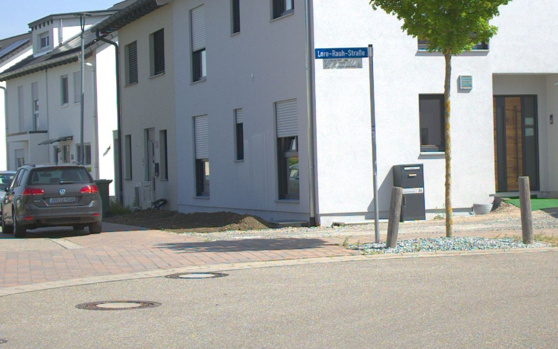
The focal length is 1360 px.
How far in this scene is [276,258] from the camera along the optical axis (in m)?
18.5

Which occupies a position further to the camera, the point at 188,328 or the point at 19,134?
the point at 19,134

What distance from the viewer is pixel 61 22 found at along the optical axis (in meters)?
60.7

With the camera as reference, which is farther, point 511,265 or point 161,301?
point 511,265

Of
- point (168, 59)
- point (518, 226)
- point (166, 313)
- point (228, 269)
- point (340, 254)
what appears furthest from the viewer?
point (168, 59)

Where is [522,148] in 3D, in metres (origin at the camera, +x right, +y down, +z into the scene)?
(5.22, -0.56, 29.18)

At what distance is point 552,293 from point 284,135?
15.7 meters

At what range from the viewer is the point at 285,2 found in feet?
96.7

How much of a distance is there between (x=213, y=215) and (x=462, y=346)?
68.6 ft

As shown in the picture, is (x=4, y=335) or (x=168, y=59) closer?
(x=4, y=335)

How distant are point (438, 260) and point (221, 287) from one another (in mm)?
4078

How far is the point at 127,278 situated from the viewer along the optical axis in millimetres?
16359

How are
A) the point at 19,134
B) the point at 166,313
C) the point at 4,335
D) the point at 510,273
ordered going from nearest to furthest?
the point at 4,335, the point at 166,313, the point at 510,273, the point at 19,134

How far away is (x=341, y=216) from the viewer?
88.5ft

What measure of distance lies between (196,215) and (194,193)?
16.9 ft

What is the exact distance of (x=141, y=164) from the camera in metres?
44.4

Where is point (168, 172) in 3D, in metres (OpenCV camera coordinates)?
(-3.22, -0.06, 39.85)

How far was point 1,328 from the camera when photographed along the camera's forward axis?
12100 mm

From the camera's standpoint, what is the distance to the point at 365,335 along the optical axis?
11221 mm

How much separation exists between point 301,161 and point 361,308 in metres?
16.6

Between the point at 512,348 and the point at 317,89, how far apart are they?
56.5 ft

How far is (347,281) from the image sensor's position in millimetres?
15636

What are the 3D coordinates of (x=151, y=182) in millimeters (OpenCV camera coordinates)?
(-3997, 239, 42907)
